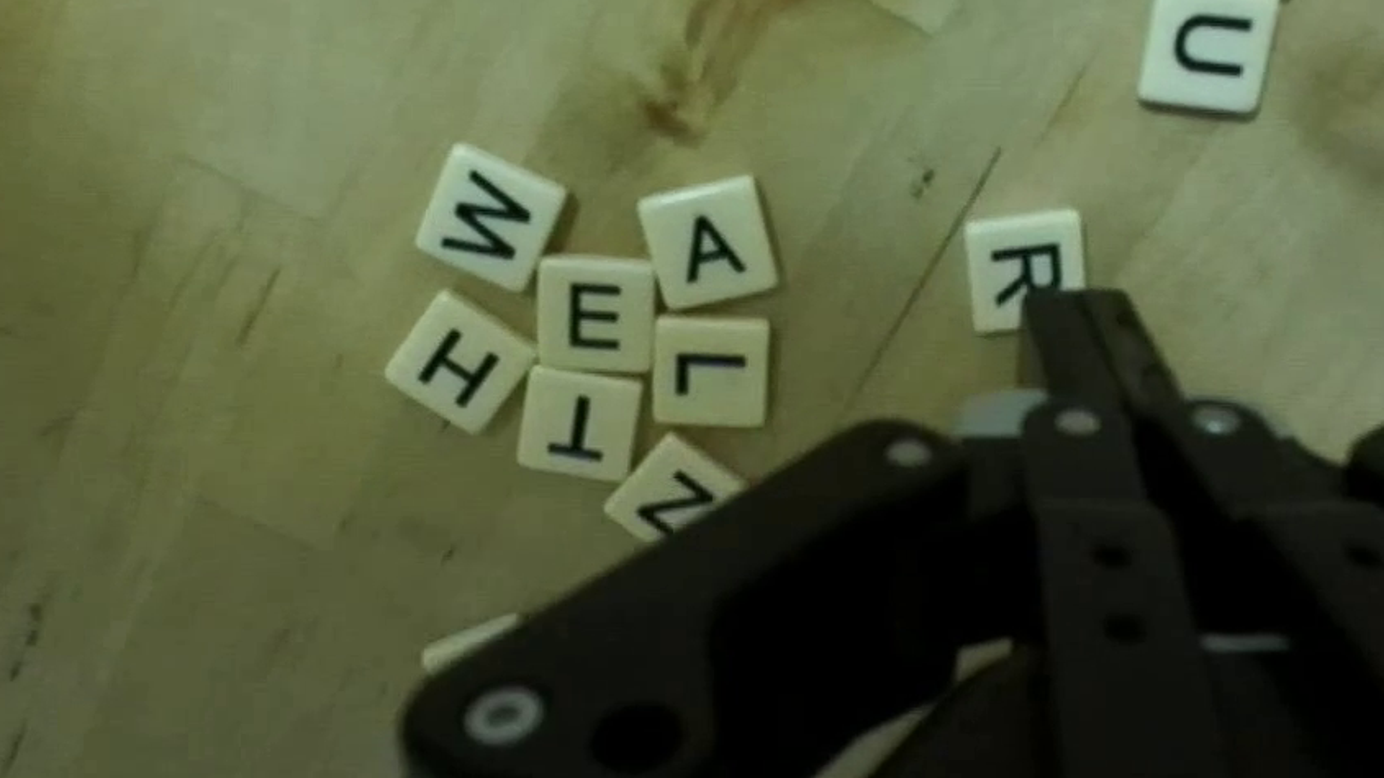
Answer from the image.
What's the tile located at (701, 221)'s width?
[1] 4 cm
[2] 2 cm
2
